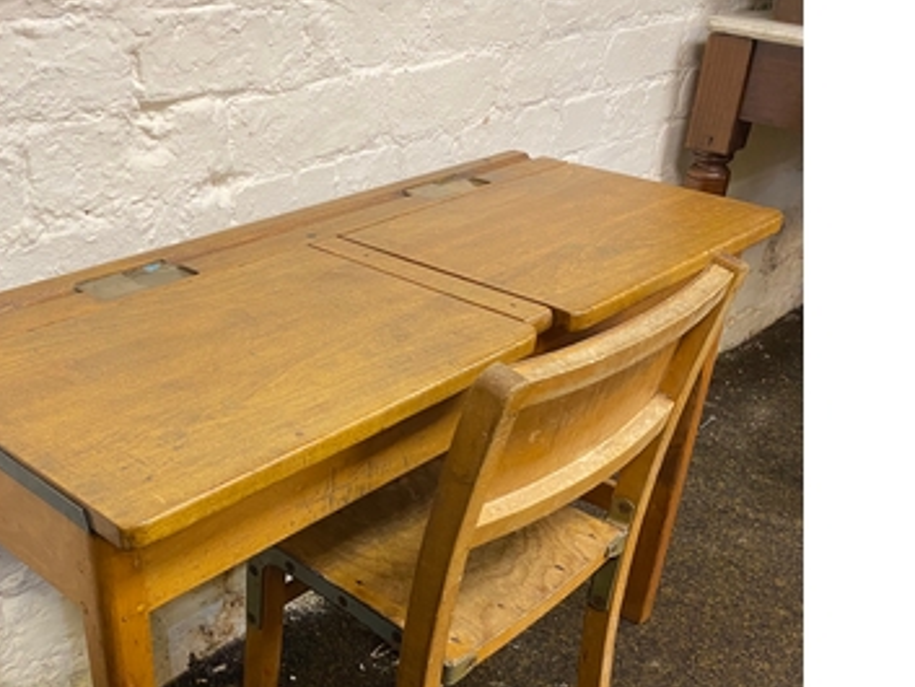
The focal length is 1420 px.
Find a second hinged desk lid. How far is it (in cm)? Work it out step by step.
Location: (568, 237)
Edge pixels: (325, 247), (781, 221)
Span in the image = sqrt((781 - 325)^2 + (247 - 221)^2) = 457 px
Actual span: about 58.3 cm
Depth = focal length * actual span / span in the image = 1420 * 58.3 / 457 = 181.2 cm
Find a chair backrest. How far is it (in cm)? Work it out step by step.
Location: (568, 429)
Edge pixels: (408, 615), (745, 273)
Span in the image = sqrt((745 - 408)^2 + (615 - 273)^2) = 480 px
Actual span: about 51.2 cm
Depth = focal length * actual span / span in the image = 1420 * 51.2 / 480 = 151.5 cm
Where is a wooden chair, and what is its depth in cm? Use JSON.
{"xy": [498, 532], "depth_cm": 155.2}
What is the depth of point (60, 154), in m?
1.668
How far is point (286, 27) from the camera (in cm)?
183.3
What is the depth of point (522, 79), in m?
2.250
